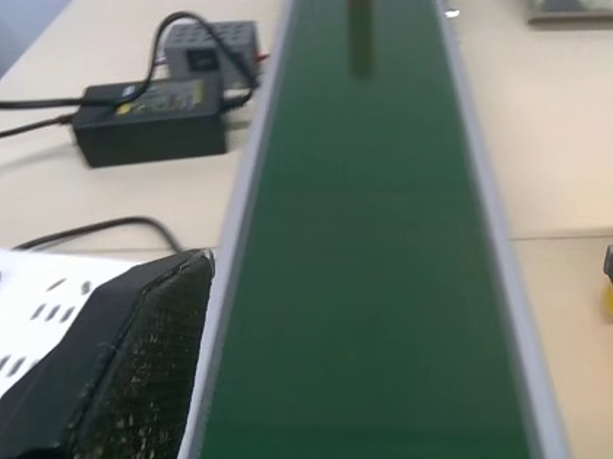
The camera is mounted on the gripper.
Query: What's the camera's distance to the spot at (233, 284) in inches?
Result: ~7.8 inches
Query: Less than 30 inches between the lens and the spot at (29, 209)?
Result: yes
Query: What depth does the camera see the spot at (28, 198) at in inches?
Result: ~15.1 inches
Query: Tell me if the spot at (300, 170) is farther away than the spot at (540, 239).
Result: no
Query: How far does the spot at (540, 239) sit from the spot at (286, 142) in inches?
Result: ~5.8 inches
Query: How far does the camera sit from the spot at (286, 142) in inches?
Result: ~10.3 inches
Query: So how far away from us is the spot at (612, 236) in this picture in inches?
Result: ~11.8 inches
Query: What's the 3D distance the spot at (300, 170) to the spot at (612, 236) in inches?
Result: ~7.0 inches
